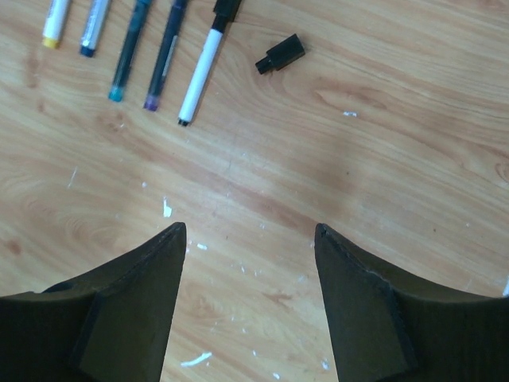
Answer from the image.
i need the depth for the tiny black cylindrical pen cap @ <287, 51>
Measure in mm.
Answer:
Around 204 mm
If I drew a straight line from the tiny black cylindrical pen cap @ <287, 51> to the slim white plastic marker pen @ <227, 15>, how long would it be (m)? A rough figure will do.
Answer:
Around 0.05 m
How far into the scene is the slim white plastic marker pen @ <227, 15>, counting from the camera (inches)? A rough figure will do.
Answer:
Around 8 in
